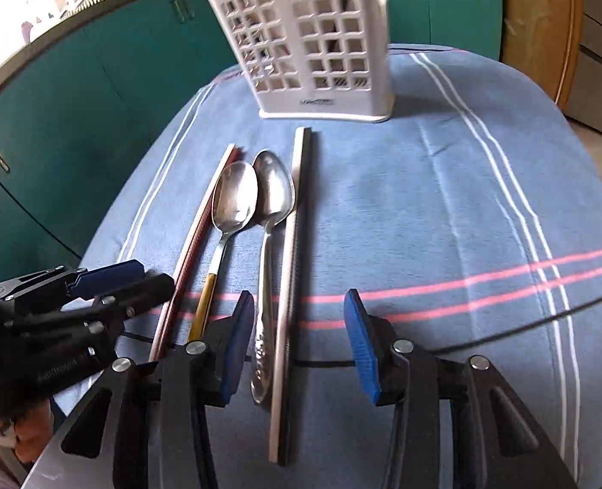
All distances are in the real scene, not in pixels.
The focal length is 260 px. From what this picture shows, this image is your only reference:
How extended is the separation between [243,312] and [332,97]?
19.5cm

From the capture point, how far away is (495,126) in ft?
0.586

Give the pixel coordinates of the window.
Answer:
[13, 17]

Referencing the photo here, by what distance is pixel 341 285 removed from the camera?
14.4 cm

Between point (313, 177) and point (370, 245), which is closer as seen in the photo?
point (370, 245)

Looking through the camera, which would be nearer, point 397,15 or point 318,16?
point 318,16

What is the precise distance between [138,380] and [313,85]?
0.238 meters

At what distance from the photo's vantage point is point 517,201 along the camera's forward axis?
0.460ft

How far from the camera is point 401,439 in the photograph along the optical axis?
4.5 cm

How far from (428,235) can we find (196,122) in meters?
0.291

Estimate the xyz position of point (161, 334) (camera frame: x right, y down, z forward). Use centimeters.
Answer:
(-8.9, 5.9, 14.5)

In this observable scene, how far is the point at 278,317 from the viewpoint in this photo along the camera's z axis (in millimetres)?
140

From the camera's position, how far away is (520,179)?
14.8cm

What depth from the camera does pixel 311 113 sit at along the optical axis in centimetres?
23.1

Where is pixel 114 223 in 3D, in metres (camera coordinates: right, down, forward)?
(-0.191, -0.019, 0.221)

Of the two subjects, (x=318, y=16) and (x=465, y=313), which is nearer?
(x=465, y=313)

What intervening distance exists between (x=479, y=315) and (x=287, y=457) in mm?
123

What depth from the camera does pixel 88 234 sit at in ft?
1.590
